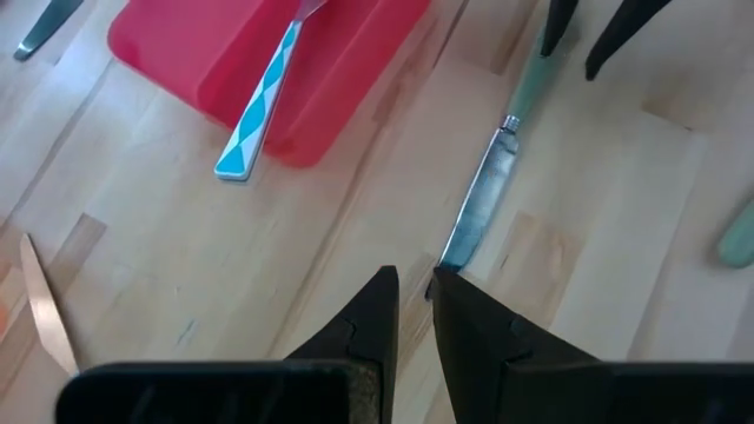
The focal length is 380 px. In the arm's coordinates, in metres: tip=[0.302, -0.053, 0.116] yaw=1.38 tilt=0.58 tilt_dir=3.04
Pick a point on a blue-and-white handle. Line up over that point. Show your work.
Blue-and-white handle: at (242, 151)
Going straight down, the gripper lands at: (410, 293)
Gap right in the image ≈ -0.075 m
Gap up in the image ≈ 0.062 m
Image right, in the arm's axes = (cos(yaw), sin(yaw)) = (cos(1.38), sin(1.38)) = (0.190, 0.982)
Image up, in the arm's axes = (-sin(yaw), cos(yaw)) = (-0.982, 0.190)
Move = gap right × image right + gap up × image up = -0.075 × (0.190, 0.982) + 0.062 × (-0.982, 0.190) = (-0.075, -0.062) m
Goal = tip + move = (0.302, -0.053) + (-0.075, -0.062) = (0.227, -0.115) m
Length of the move = √((-0.075)² + (-0.062)²) = 0.097 m
Already lined up (within 0.02 m)? 0.097 ≥ 0.02, so no
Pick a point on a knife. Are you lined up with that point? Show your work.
Knife: at (493, 176)
Going straight down, the gripper lands at: (410, 293)
Gap right in the image ≈ 0.053 m
Gap up in the image ≈ 0.071 m
Image right, in the arm's axes = (cos(yaw), sin(yaw)) = (cos(1.38), sin(1.38)) = (0.190, 0.982)
Image up, in the arm's axes = (-sin(yaw), cos(yaw)) = (-0.982, 0.190)
Move = gap right × image right + gap up × image up = 0.053 × (0.190, 0.982) + 0.071 × (-0.982, 0.190) = (-0.060, 0.066) m
Goal = tip + move = (0.302, -0.053) + (-0.060, 0.066) = (0.242, 0.013) m
Length of the move = √((-0.060)² + 0.066²) = 0.089 m
Lined up (within 0.02 m)? 0.089 ≥ 0.02, so no
